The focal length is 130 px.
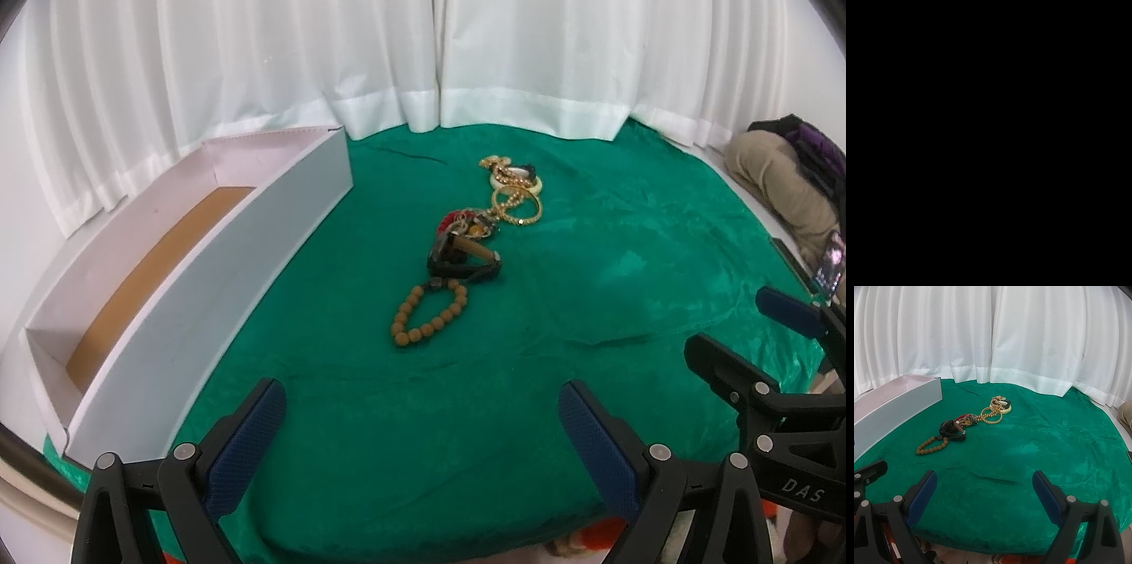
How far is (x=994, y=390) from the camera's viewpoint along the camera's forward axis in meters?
0.609

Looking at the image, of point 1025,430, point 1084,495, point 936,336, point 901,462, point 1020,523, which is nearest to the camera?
point 1020,523

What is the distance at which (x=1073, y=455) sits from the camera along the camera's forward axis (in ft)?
0.973

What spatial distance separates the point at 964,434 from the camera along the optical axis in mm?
326

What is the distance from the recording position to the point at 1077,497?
20.1 cm

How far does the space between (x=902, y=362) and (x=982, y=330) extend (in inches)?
21.43

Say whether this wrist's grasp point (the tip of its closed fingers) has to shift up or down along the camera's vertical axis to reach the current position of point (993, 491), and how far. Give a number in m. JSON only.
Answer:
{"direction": "down", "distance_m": 0.075}

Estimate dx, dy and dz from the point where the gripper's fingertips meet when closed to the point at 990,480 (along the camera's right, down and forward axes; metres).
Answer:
(0.003, 0.062, 0.109)

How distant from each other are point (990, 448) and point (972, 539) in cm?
20.6

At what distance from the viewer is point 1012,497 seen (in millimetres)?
210

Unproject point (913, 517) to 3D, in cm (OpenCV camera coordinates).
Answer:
(-4.7, 5.5, 5.3)

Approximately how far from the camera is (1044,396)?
601 millimetres

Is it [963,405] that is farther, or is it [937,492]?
[963,405]

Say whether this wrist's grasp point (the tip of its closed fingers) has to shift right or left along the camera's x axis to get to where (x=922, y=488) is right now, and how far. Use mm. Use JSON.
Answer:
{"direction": "left", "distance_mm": 42}

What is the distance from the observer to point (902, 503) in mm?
55

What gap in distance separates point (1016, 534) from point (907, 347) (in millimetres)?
991

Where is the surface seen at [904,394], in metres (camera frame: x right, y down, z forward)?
(-0.280, -0.102, 0.343)

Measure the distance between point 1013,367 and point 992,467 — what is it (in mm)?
561

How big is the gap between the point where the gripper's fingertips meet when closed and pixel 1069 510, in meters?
0.089

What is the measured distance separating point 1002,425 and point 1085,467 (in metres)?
0.264

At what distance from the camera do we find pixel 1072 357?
20.58 inches

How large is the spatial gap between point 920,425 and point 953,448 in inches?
6.25

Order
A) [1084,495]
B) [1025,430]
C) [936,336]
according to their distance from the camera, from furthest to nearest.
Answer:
1. [936,336]
2. [1025,430]
3. [1084,495]

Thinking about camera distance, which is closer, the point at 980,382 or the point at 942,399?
the point at 942,399

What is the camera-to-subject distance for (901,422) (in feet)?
1.194

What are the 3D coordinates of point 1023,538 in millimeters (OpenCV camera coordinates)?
(53, 177, 146)
